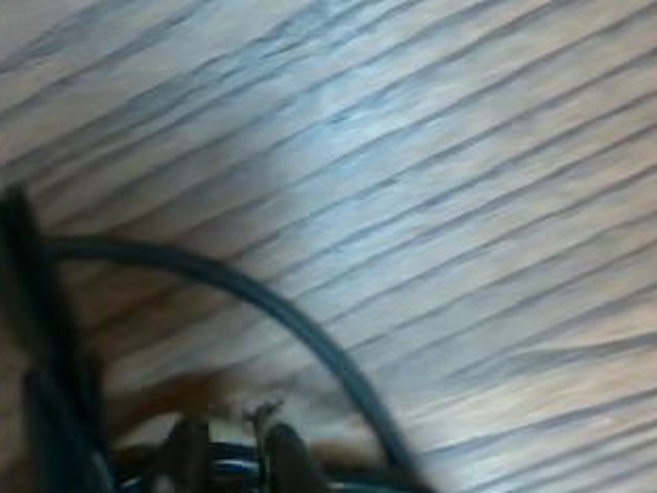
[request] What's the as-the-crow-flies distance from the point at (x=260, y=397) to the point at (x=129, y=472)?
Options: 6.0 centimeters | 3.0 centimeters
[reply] 3.0 centimeters
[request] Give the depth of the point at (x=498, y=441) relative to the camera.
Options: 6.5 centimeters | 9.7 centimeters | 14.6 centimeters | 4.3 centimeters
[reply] 14.6 centimeters
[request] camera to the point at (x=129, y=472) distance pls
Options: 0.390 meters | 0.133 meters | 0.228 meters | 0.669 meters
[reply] 0.133 meters
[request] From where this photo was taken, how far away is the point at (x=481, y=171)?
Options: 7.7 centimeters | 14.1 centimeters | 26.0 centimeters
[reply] 14.1 centimeters
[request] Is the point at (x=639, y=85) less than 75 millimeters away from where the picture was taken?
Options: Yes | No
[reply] No
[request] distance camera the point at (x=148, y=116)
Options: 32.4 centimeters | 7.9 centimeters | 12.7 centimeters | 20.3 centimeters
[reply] 12.7 centimeters
